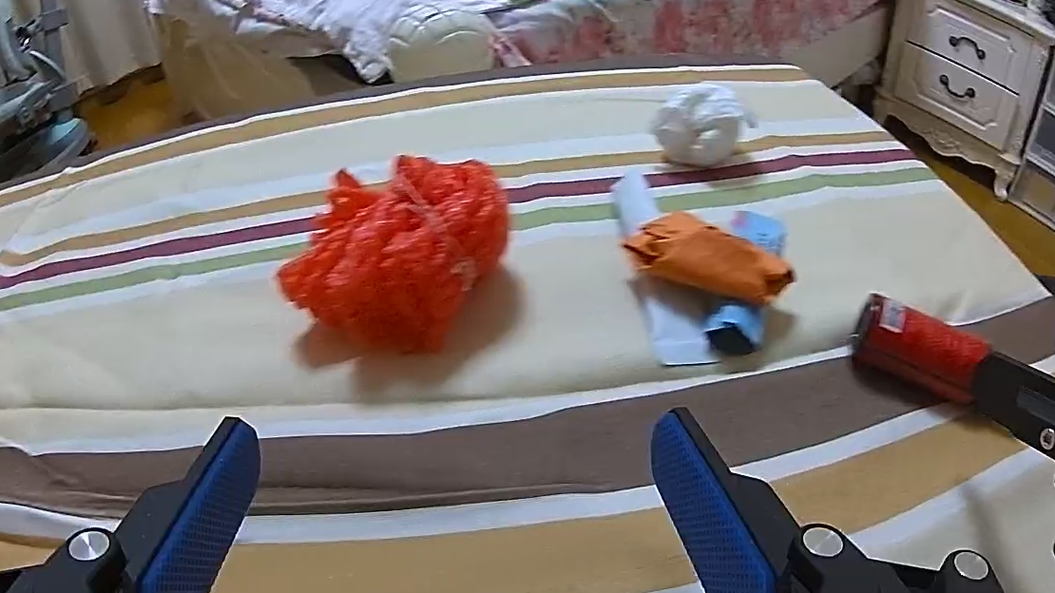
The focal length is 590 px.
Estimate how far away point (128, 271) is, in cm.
24.7
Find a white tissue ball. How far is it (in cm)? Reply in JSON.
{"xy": [701, 124], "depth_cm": 24.4}
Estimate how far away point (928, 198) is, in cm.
22.3
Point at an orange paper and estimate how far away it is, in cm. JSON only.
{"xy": [680, 248], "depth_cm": 18.2}
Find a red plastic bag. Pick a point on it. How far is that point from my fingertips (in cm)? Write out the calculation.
Where the fingertips would meet: at (452, 424), depth ≈ 13.1 cm
Red plastic bag: at (395, 257), depth ≈ 17.2 cm
Forward = object depth - fingertip depth = 17.2 - 13.1 = 4.1 cm
Right of the fingertips ≈ -1.7 cm
Down from the fingertips ≈ -3.9 cm
Distance = √(forward² + right² + down²) = √(4.1² + (-1.7)² + (-3.9)²) = 5.9 cm
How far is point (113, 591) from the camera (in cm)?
6.3
